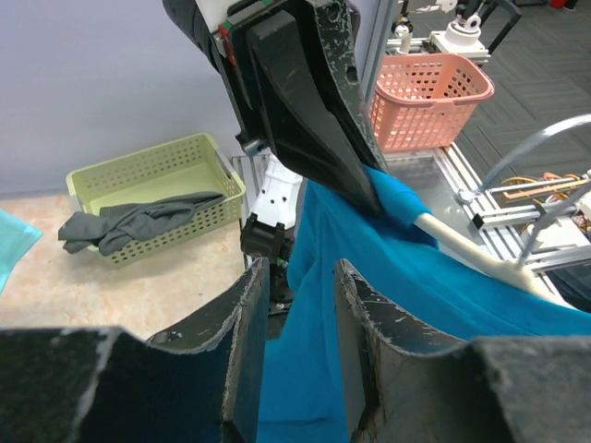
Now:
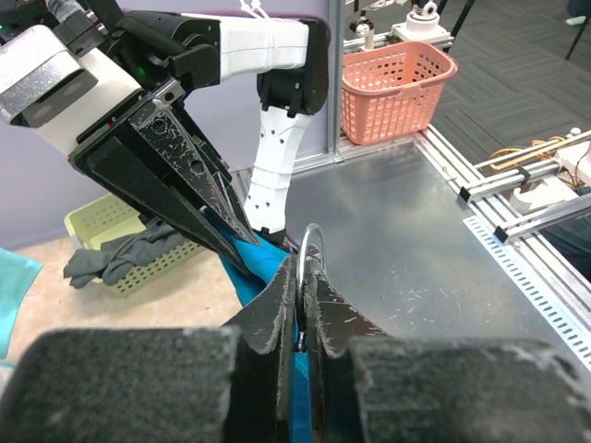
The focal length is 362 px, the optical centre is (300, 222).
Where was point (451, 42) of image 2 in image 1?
[487, 60]
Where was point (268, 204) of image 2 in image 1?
[284, 199]
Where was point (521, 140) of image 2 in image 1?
[532, 169]
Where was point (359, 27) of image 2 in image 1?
[399, 28]
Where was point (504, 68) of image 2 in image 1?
[529, 93]
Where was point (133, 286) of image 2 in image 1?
[127, 259]
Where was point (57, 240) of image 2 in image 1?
[55, 196]
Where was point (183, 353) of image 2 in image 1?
on the gripper
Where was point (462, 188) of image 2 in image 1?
[476, 215]
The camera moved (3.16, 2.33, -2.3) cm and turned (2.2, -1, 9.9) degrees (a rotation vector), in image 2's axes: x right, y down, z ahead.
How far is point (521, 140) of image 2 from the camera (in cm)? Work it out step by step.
In image 1: (532, 169)
Lens distortion: small
With the camera's turn undone = (532, 169) rotated by (-2.2, 1, -9.9) degrees = (528, 143)
Disparity in x = 528 - 521 = 7 px, too small to triangulate
Depth: about 220.6 cm
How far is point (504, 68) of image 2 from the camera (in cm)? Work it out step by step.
In image 1: (529, 93)
Lens distortion: small
With the camera's turn undone = (529, 93) rotated by (-2.2, 1, -9.9) degrees = (510, 70)
Disparity in x = 510 - 504 = 6 px, too small to triangulate
Depth: about 279.7 cm
